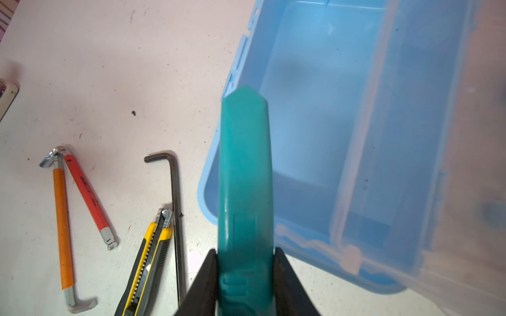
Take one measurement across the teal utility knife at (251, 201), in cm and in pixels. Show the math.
Real size ~ 2.7 cm
Edges: (219, 201), (273, 201)
Size in the image = 273 - 219 = 54 px
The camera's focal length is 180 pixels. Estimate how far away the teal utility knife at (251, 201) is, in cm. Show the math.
Distance = focal length * real size / size in the image = 180 * 2.7 / 54 = 9.0 cm
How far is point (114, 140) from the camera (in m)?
0.26
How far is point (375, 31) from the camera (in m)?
0.20
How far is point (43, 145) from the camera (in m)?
0.29
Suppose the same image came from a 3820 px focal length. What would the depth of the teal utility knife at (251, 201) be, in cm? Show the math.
Distance = focal length * real size / size in the image = 3820 * 2.7 / 54 = 191.0 cm
